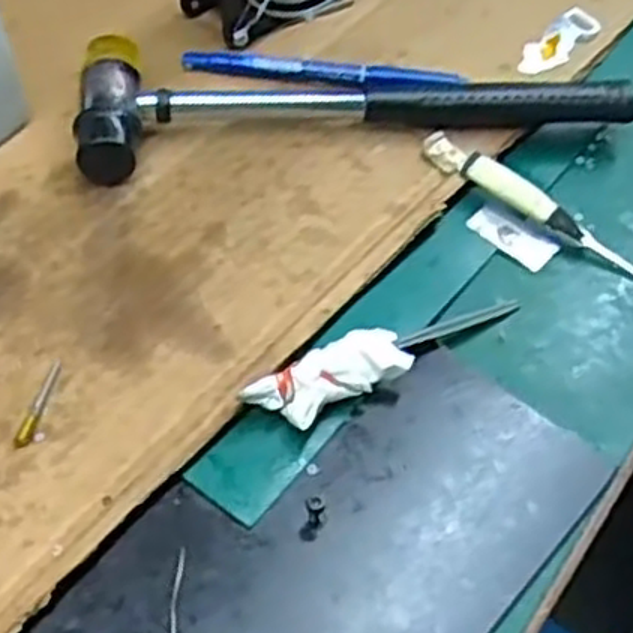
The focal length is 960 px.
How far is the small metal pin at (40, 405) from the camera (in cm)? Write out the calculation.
Endpoints: (60, 362), (17, 448)
Real span: about 3.7 cm
Span in pixels = sqrt((60 - 17)^2 + (448 - 362)^2) = 96 px
Depth = focal length * real span / span in pixels = 960 * 3.7 / 96 = 37.0 cm
